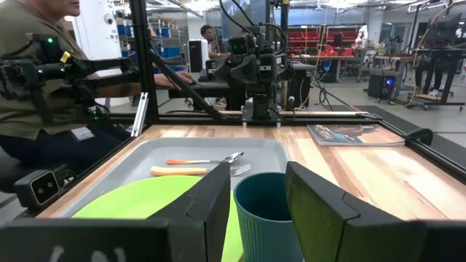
Query: Where does the plate near (132, 202) sit relative to the end effector, in its frame, along all three axes?
Result: Move 0.173 m left, 0.178 m down and 0.212 m forward.
Query: Please find the distance between the fork near (157, 170) and the gripper's fingertips.
Result: 0.386 m, roughly.
Query: Distance of the spoon near (234, 157) from the gripper fingertips?
Result: My estimate: 0.409 m.
